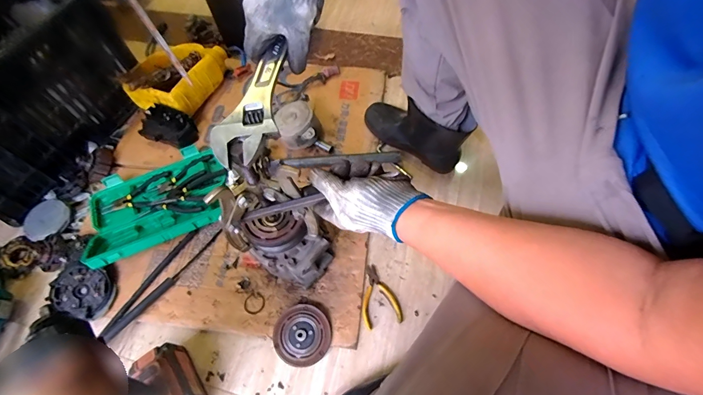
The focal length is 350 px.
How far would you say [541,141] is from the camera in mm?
349

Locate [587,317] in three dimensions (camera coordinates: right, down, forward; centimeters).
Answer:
(15.2, 7.8, 23.0)

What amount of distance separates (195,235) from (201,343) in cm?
21.5

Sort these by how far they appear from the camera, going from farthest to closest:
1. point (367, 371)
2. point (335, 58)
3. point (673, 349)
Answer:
point (335, 58), point (367, 371), point (673, 349)

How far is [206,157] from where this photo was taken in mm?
818

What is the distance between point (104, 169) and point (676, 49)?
94.8cm

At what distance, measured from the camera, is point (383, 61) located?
3.246 ft

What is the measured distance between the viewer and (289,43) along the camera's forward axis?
1.375 feet

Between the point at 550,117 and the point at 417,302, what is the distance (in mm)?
425

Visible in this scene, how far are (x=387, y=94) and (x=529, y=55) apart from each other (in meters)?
0.574

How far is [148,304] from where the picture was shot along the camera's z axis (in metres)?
0.663

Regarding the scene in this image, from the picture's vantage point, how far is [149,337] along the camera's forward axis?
660 mm

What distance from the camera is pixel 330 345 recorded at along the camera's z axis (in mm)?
637

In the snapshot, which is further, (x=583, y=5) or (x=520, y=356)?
(x=583, y=5)

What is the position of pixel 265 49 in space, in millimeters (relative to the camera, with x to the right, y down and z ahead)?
(-103, -177, 422)

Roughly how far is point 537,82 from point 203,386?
68.4 centimetres

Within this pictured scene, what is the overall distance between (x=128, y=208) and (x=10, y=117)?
11.02 inches

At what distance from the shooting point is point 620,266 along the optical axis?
23.6 cm

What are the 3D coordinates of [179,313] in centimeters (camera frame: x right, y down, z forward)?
(-32.2, 21.8, 66.1)

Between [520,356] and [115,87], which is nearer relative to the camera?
[520,356]

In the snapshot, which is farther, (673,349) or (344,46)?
(344,46)

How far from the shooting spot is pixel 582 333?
0.232 metres

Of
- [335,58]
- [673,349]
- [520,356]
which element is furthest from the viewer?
[335,58]
